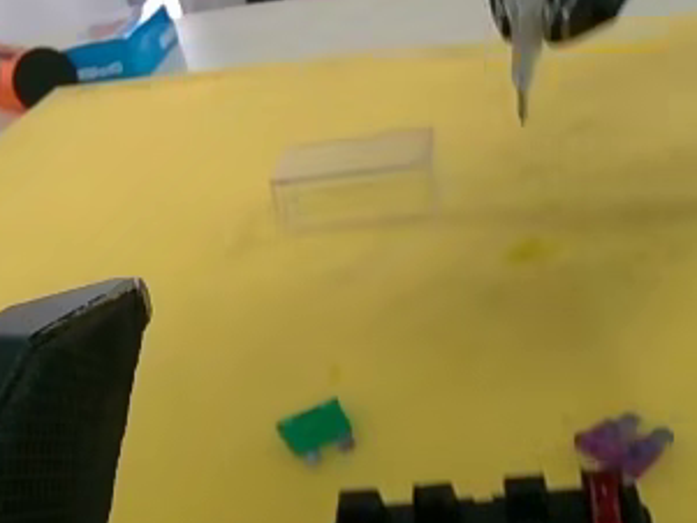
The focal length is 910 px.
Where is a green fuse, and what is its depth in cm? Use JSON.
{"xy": [318, 429], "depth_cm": 24.8}
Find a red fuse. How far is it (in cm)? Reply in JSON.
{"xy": [600, 487], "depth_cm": 16.8}
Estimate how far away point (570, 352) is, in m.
0.255
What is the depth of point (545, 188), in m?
0.348
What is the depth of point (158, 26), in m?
0.736
